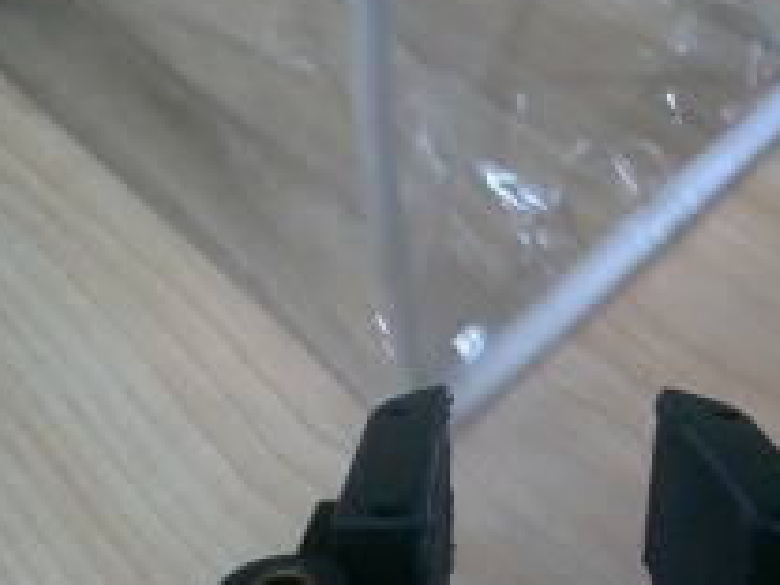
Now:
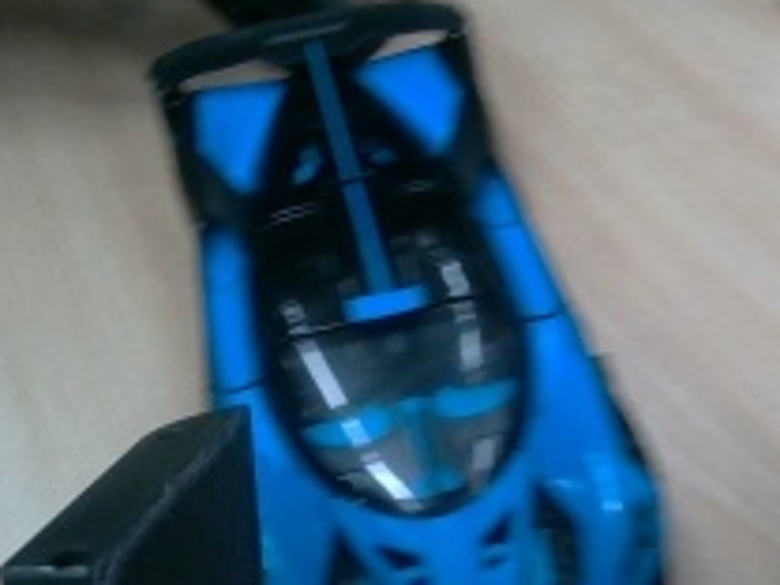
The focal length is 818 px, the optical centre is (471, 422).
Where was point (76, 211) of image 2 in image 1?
out of view
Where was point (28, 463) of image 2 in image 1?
out of view
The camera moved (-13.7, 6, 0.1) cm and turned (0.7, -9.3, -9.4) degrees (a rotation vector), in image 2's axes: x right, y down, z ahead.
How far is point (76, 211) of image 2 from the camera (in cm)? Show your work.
Match in image 1: out of view, so can't triangulate
Depth: about 19.5 cm
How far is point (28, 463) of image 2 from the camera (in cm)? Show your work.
Match in image 1: out of view, so can't triangulate
Depth: about 15.7 cm
